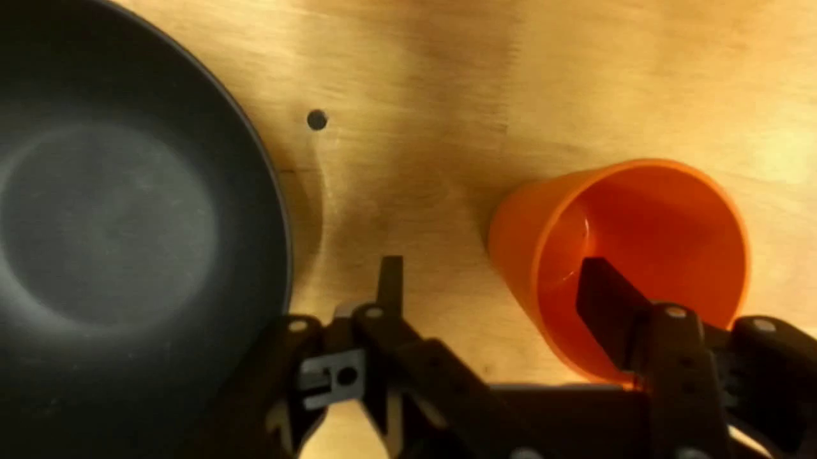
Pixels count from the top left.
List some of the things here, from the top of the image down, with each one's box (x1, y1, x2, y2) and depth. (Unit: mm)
black bowl: [0, 0, 292, 459]; 209 mm
orange plastic cup: [488, 159, 749, 382]; 184 mm

